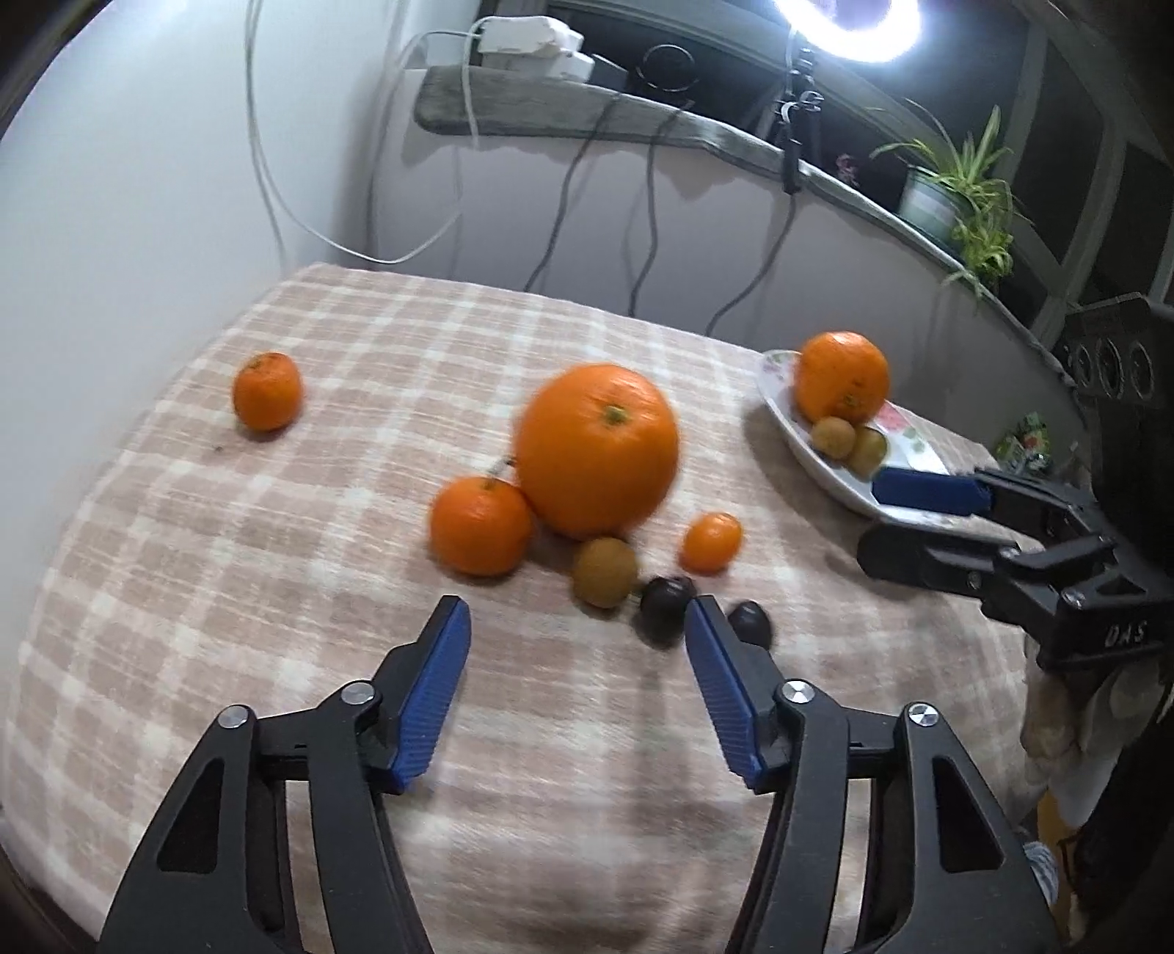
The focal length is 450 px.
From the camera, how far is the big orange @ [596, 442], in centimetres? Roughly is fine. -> 14 cm
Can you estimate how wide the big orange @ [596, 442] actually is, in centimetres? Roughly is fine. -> 6 cm
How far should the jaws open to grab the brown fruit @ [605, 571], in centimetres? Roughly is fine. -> 2 cm
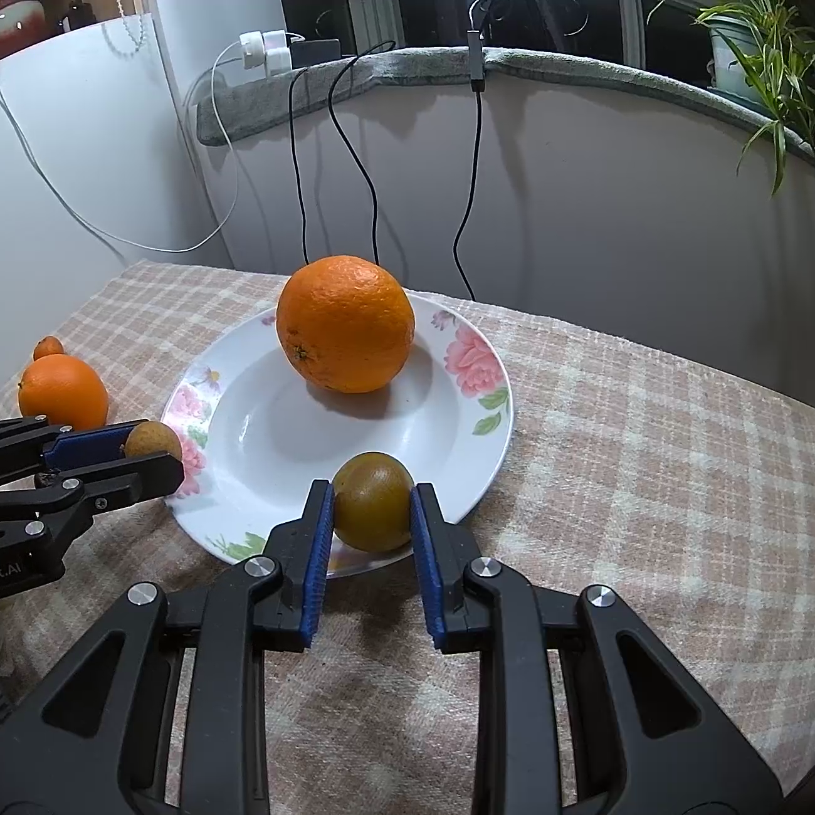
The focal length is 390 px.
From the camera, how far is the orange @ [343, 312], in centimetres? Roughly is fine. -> 17 cm
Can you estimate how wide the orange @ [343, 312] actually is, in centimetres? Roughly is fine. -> 7 cm
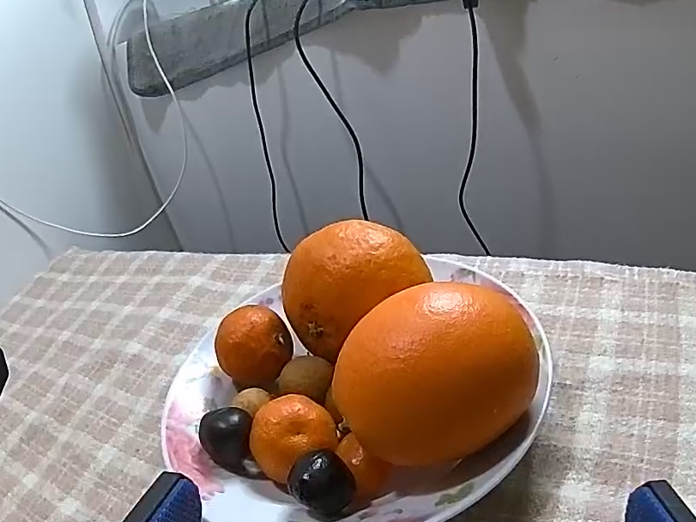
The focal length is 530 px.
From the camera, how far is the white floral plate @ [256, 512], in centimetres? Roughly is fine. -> 19 cm
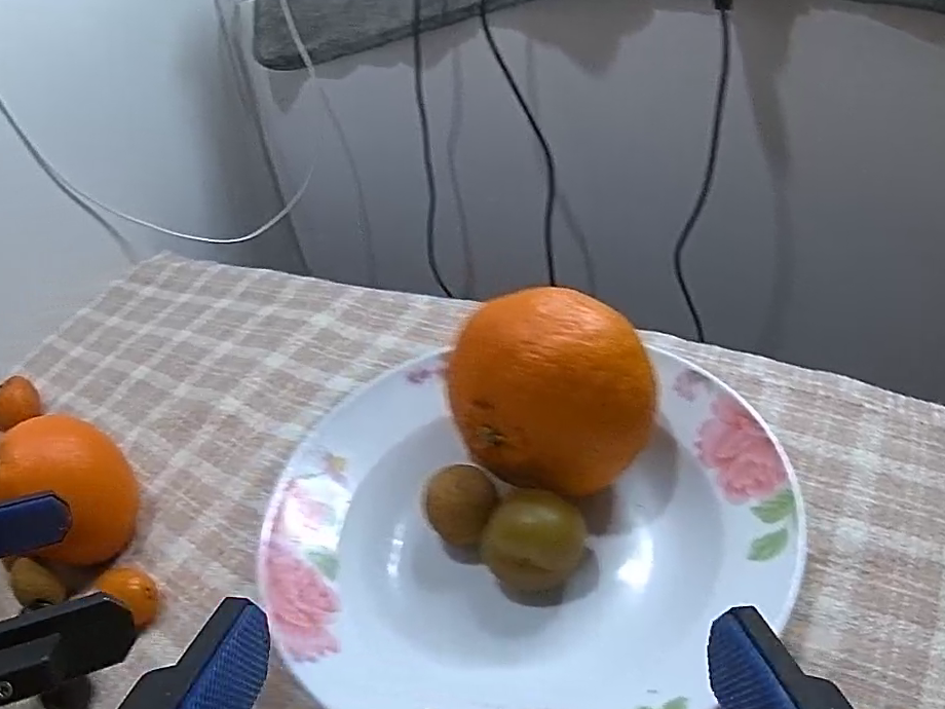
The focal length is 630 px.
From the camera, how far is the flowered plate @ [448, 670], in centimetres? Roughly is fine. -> 19 cm
